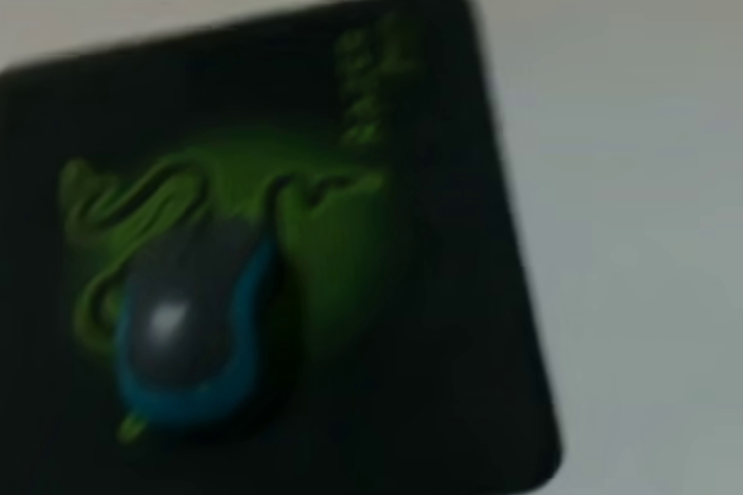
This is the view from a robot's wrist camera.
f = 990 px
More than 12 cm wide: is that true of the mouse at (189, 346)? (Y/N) N
